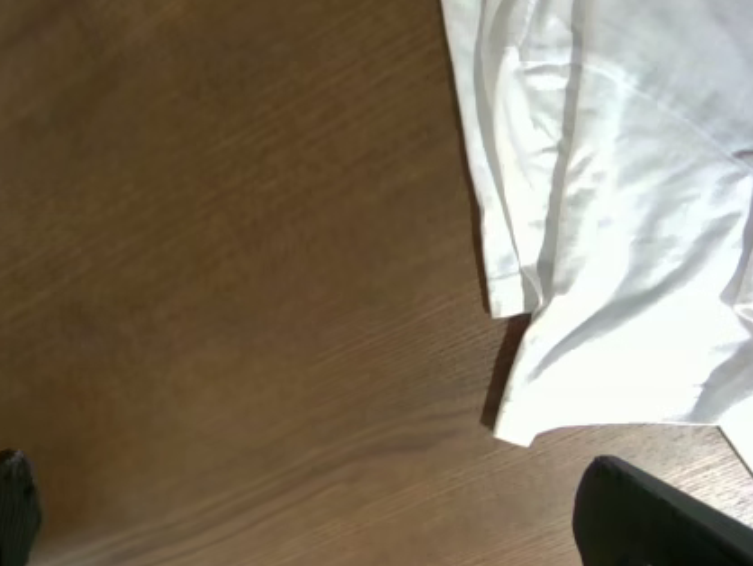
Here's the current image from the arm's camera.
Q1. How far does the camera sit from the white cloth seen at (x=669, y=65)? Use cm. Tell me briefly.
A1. Looks like 28.3 centimetres.

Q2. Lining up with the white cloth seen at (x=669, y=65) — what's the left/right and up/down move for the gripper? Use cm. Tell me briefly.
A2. The offset is 17.6 centimetres to the right and 4.4 centimetres up.

